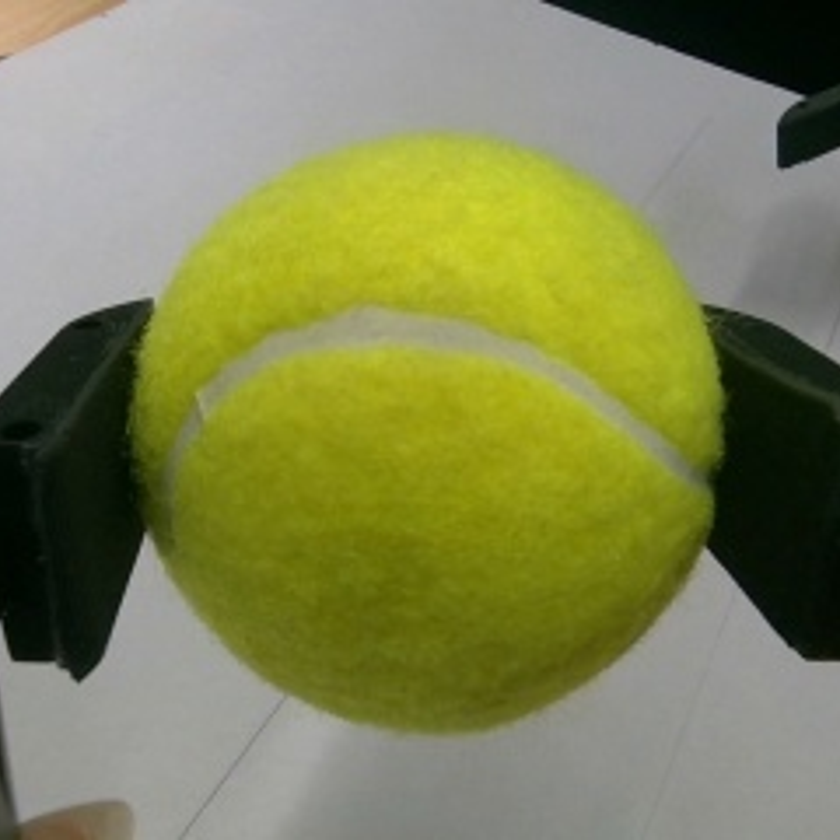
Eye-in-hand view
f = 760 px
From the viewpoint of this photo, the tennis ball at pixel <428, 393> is 5.5 centimeters away.
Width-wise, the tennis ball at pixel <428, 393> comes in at 5.3 centimeters.
